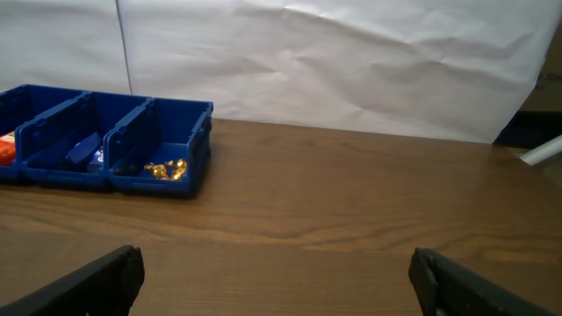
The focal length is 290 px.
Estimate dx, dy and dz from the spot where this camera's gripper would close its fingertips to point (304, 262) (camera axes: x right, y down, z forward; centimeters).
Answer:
(2.6, 7.8, 21.0)

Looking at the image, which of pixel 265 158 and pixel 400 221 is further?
pixel 265 158

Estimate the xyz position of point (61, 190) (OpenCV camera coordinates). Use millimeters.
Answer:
(-280, 38, 368)

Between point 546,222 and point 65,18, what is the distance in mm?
828

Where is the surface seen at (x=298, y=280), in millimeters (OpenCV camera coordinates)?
(19, 120, 288)

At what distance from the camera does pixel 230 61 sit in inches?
20.02

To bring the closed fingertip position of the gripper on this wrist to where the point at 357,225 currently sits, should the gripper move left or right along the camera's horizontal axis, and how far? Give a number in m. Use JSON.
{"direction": "right", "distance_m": 0.101}

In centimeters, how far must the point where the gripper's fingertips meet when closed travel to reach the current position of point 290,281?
20.7

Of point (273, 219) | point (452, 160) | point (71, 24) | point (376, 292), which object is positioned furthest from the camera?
point (452, 160)

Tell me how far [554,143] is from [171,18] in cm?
76.8

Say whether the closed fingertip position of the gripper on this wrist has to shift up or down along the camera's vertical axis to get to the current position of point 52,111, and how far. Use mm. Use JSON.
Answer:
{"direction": "up", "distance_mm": 94}

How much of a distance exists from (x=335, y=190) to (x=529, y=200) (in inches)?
12.89

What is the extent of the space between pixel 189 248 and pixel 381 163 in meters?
0.366

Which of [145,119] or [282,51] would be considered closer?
[145,119]

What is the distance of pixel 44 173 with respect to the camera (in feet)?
1.138

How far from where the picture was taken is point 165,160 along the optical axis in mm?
449

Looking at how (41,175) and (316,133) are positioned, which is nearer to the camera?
(41,175)

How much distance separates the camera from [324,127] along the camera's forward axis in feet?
1.908

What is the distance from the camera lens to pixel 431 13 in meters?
0.479

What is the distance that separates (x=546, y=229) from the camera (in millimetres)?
406

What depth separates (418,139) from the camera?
2.085 feet

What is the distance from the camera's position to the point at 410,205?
0.419 meters

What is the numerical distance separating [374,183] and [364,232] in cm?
12.2

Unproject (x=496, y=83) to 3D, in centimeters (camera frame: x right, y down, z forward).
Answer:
(41.8, -14.9, 54.9)

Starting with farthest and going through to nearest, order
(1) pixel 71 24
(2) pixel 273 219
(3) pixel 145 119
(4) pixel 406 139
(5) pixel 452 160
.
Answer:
(4) pixel 406 139
(5) pixel 452 160
(1) pixel 71 24
(3) pixel 145 119
(2) pixel 273 219

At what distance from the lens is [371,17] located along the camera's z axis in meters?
0.474

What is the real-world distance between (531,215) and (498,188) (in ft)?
0.226
